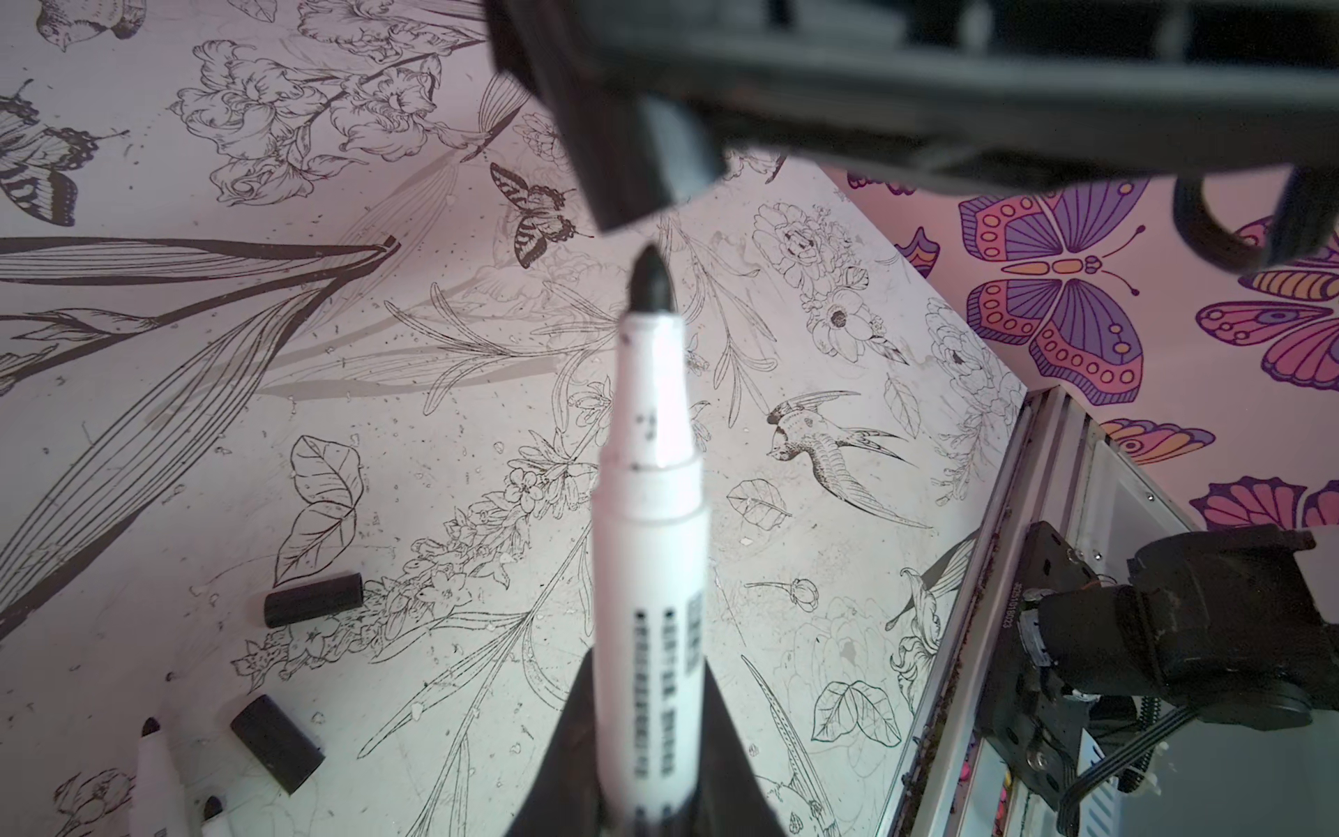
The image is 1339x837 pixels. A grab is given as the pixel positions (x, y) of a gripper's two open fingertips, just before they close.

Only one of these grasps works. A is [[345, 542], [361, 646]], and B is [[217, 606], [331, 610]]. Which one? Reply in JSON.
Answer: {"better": "A", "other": "finger_hits_object"}

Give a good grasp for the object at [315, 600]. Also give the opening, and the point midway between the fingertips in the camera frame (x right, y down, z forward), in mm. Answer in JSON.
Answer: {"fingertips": [[317, 557], [319, 648]], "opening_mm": 36, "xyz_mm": [-142, 79, 206]}

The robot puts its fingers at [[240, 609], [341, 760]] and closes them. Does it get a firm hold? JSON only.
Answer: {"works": false, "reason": "slips"}

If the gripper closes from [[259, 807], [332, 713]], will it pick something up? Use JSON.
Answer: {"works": true}

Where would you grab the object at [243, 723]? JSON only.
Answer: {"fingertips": [[225, 654], [338, 830]]}

